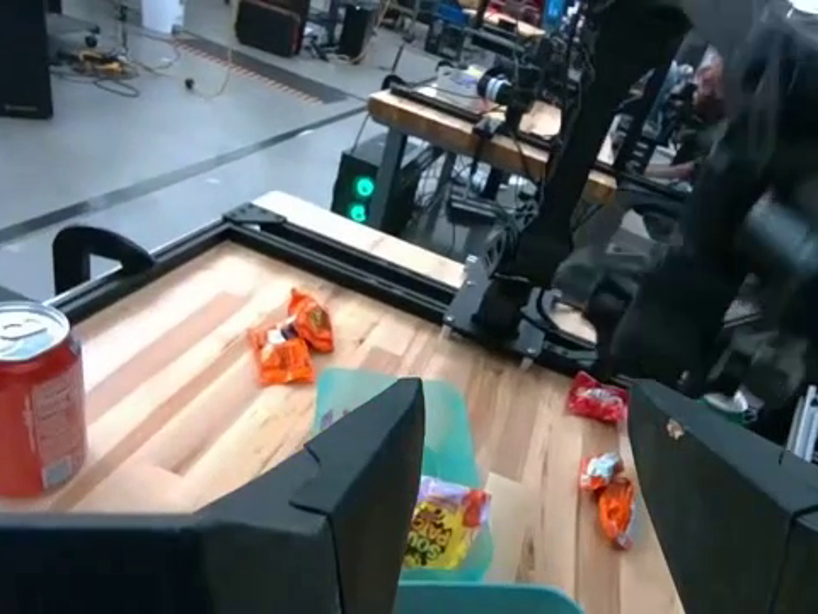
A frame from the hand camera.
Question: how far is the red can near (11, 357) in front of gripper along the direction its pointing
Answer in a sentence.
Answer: Projected onto the approach axis, the distance from the fingertips to the red can near (11, 357) comes to 18.7 cm.

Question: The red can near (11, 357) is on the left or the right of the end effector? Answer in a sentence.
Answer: To reach the red can near (11, 357), the hand has to go left.

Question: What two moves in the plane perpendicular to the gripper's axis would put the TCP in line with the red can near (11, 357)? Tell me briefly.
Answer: The gripper should go 28.0 cm left and 7.5 cm down.

